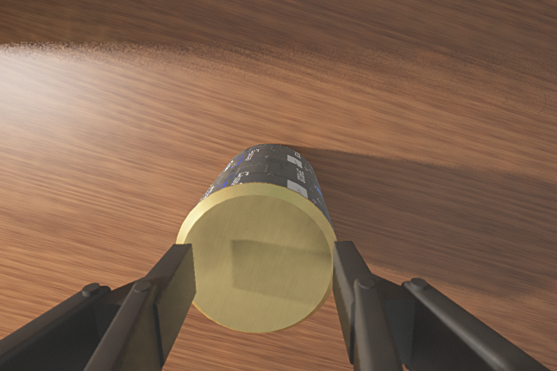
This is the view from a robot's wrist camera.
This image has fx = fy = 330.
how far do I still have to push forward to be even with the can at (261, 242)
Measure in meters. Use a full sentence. The along-axis distance from the fingertips to the can at (261, 242) works out to 0.011 m.
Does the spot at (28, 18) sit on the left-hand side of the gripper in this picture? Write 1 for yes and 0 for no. 1
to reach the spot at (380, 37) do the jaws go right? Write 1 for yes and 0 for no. 1
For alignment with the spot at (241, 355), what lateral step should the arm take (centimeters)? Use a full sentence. The arm's lateral step to align the jaws with the spot at (241, 355) is 2.8 cm to the left.
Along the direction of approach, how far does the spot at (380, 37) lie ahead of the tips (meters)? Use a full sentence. The along-axis distance from the fingertips to the spot at (380, 37) works out to 0.122 m.
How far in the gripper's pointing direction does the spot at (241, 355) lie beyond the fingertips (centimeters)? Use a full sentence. The remaining forward travel before the fingers are even with the spot at (241, 355) is 12.0 cm.
